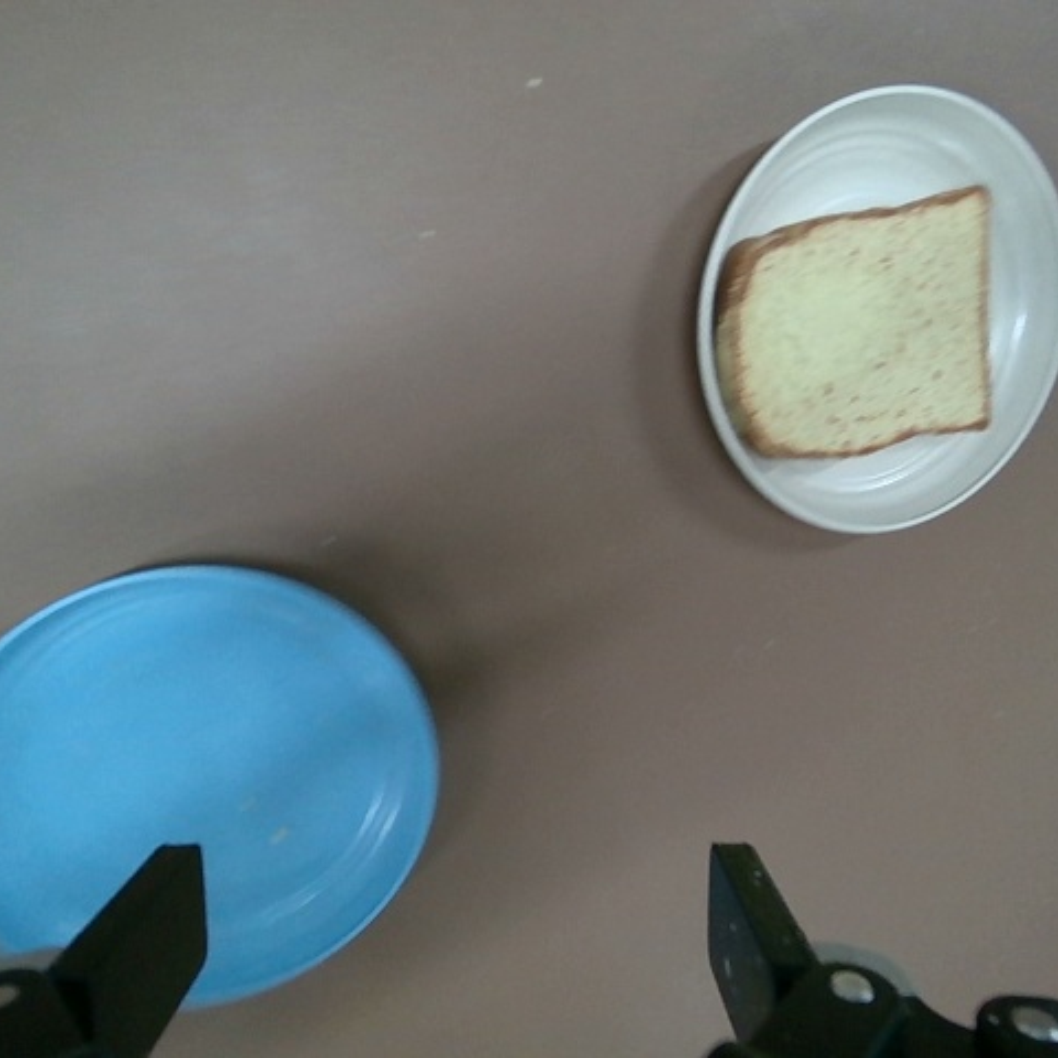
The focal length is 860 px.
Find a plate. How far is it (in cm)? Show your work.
Location: (895, 144)
Edges: (886, 87), (886, 530)
Span in the image = 530 − 87 = 443 px
Actual span ≈ 19.9 cm
Depth = focal length × actual span ÷ span in the image = 860 × 19.9 ÷ 443 = 38.6 cm
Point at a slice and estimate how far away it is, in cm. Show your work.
Location: (851, 314)
Edges: (839, 214), (886, 445)
Span in the image = √((886 − 839)² + (445 − 214)²) = 236 px
Actual span ≈ 10.9 cm
Depth = focal length × actual span ÷ span in the image = 860 × 10.9 ÷ 236 = 39.7 cm
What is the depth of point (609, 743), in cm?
42.8
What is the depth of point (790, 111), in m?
0.380
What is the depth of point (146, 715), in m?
0.357
